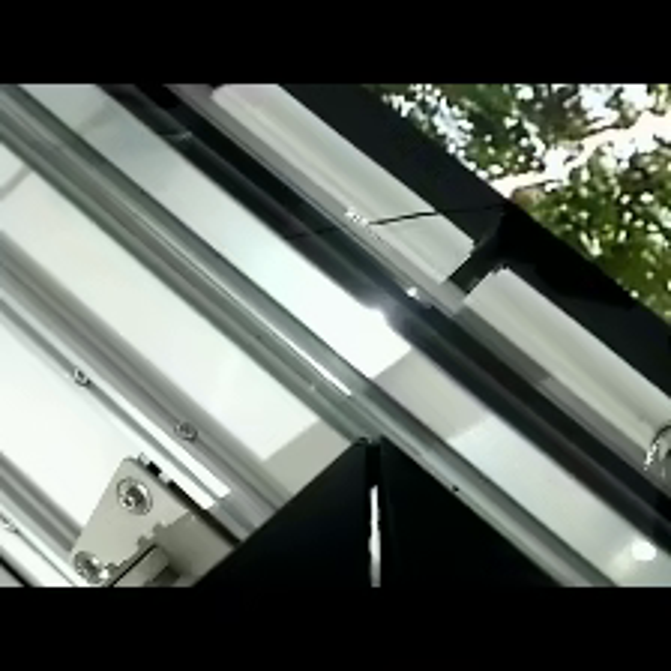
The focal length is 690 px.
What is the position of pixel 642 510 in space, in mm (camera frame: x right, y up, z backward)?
(142, -56, -280)

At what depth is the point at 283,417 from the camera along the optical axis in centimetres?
31.4

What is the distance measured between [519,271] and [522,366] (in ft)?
0.13

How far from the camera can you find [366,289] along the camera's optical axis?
28.8 centimetres

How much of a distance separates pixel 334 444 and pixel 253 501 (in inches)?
1.97

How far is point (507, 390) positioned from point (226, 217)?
14.0cm

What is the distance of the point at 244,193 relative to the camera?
0.957 ft

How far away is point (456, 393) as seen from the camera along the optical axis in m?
0.29

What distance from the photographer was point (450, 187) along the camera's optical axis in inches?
10.25

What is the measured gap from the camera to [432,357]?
0.946ft

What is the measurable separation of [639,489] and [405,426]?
9.6 centimetres

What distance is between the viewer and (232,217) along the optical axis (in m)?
0.29

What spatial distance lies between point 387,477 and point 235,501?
0.646ft

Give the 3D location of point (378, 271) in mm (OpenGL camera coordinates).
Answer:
(36, 42, -285)

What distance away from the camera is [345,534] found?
0.12m

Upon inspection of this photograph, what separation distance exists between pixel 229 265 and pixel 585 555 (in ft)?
0.64

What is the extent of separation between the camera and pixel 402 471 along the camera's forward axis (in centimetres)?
14.3

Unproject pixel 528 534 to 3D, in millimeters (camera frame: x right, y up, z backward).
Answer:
(102, -70, -296)
